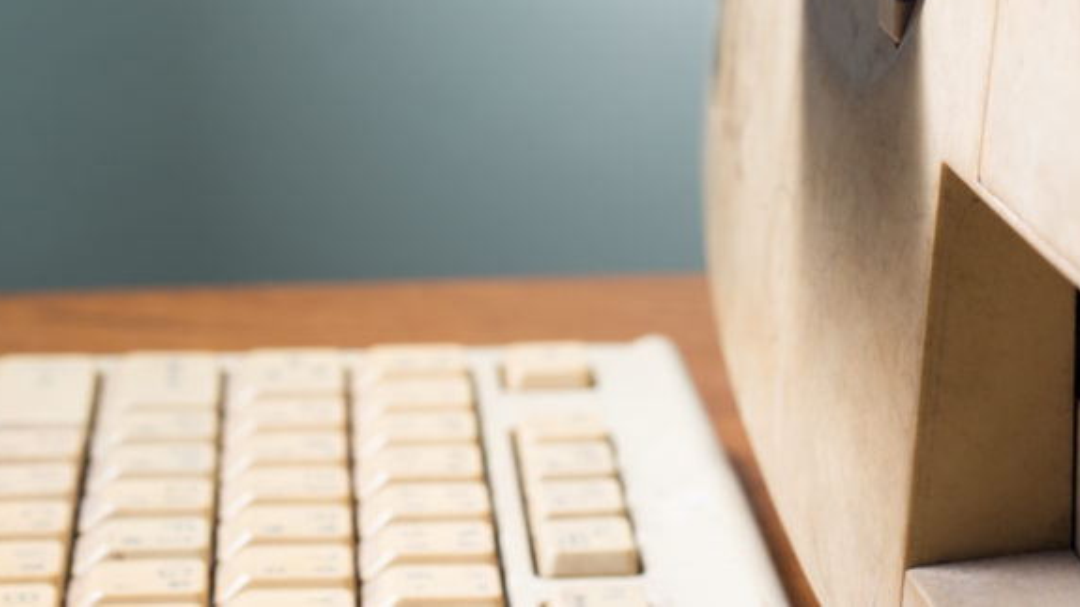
[request] From end to end, how long is the beige keyboard key located at (143, 540) in millimeters?
[reply] 19
[request] How far does the camera sit from the beige keyboard key located at (143, 540) in millimeters?
[reply] 486
